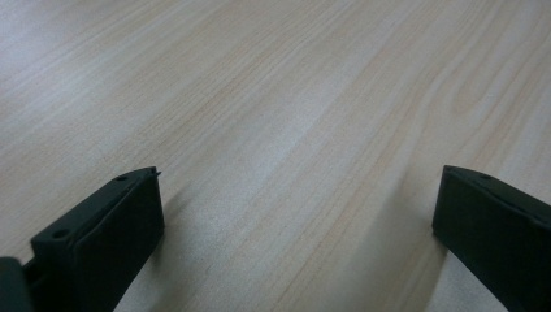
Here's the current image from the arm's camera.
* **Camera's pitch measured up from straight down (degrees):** 26
